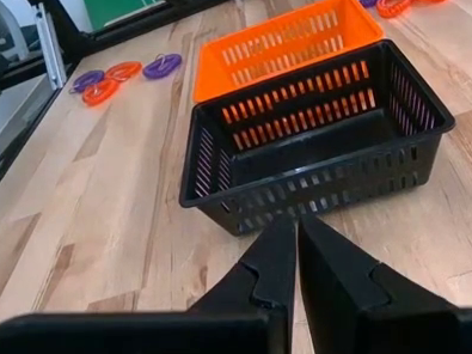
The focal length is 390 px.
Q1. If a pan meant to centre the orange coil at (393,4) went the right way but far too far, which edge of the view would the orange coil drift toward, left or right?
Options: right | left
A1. left

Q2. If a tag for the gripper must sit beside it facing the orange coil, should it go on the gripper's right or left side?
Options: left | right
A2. right

